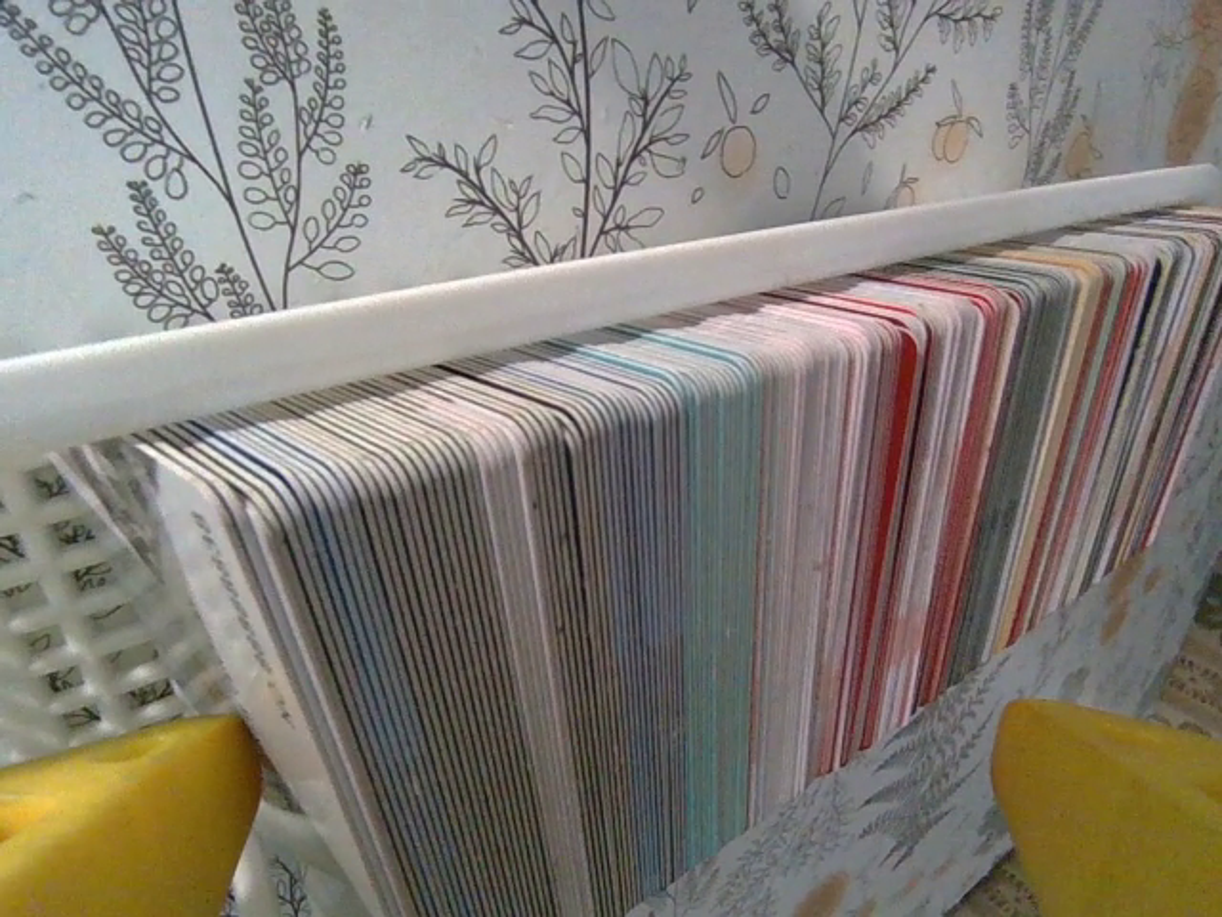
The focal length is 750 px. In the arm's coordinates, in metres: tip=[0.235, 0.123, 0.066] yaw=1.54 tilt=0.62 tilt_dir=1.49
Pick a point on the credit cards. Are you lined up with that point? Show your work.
Credit cards: pixel (667, 535)
Going straight down, the gripper lands at: (624, 740)
Error right in the image ~ 0.005 m
Error up in the image ~ 0.029 m
Image right, in the arm's axes = (cos(yaw), sin(yaw)) = (cos(1.54), sin(1.54)) = (0.031, 1.000)
Image up, in the arm's axes = (-sin(yaw), cos(yaw)) = (-1.000, 0.031)
Move = error right * image right + error up * image up = 0.005 * (0.031, 1.000) + 0.029 * (-1.000, 0.031) = (-0.029, 0.006) m
Target = tip + move = (0.235, 0.123) + (-0.029, 0.006) = (0.206, 0.129) m
Distance to move = sqrt((-0.029)**2 + 0.006**2) = 0.030 m
Lined up (within 0.02 m)? 0.030 >= 0.02, so no
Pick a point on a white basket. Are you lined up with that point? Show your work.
White basket: pixel (478, 312)
Going straight down, the gripper lands at: (624, 740)
Error right in the image ~ -0.007 m
Error up in the image ~ 0.053 m
Image right, in the arm's axes = (cos(yaw), sin(yaw)) = (cos(1.54), sin(1.54)) = (0.031, 1.000)
Image up, in the arm's axes = (-sin(yaw), cos(yaw)) = (-1.000, 0.031)
Move = error right * image right + error up * image up = -0.007 * (0.031, 1.000) + 0.053 * (-1.000, 0.031) = (-0.053, -0.005) m
Target = tip + move = (0.235, 0.123) + (-0.053, -0.005) = (0.182, 0.118) m
Distance to move = sqrt((-0.053)**2 + (-0.005)**2) = 0.053 m
Lined up (within 0.02 m)? 0.053 >= 0.02, so no
